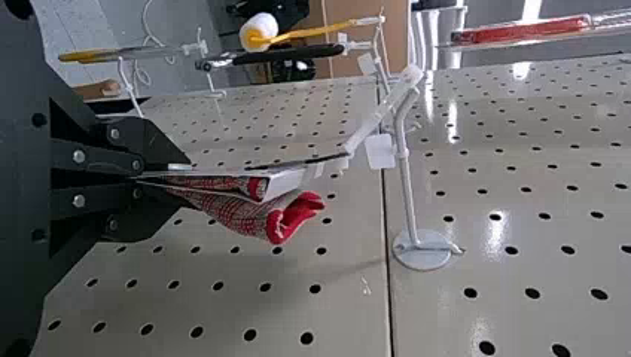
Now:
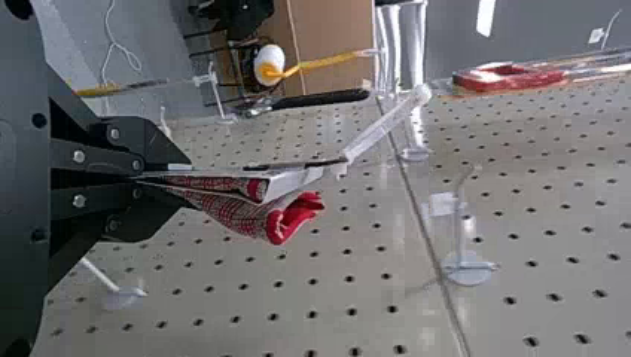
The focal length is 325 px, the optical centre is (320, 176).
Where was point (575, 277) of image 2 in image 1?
[564, 270]
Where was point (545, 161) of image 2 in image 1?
[553, 139]
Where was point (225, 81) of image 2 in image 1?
[256, 78]
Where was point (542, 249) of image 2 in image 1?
[528, 234]
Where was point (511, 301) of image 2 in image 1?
[473, 293]
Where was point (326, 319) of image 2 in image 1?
[234, 292]
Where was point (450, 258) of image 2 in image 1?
[403, 235]
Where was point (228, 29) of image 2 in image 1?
hidden
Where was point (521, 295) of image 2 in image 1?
[486, 286]
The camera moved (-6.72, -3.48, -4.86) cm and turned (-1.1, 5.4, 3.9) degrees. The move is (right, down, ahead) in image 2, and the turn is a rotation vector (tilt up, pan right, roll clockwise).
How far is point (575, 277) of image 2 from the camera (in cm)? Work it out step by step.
Same point in image 1: (564, 270)
Lens distortion: small
Corrected for the turn = (564, 270) rotated by (1.1, -5.4, -3.9) degrees = (523, 243)
Shift in x = 523 - 575 = -52 px
Pixels from centre = 523 - 320 = 203 px
Depth = (focal length * move right - pixels from centre * move ahead) / shift = (325 * (-6.72) - 203 * (-4.86)) / (-52) = (-2184 - (-986.58)) / (-52) = -1197.42 / (-52) = 23.0 cm
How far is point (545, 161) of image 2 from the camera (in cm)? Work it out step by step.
Same point in image 1: (553, 139)
Lens distortion: small
Corrected for the turn = (553, 139) rotated by (1.1, -5.4, -3.9) degrees = (507, 121)
Shift in y = 121 - 161 = -40 px
Pixels from centre = 121 - 176 = -55 px
Depth = (focal length * move down - pixels from centre * move ahead) / shift = (325 * (-3.48) - (-55) * (-4.86)) / (-40) = (-1131 - 267.3) / (-40) = -1398.3 / (-40) = 35.0 cm
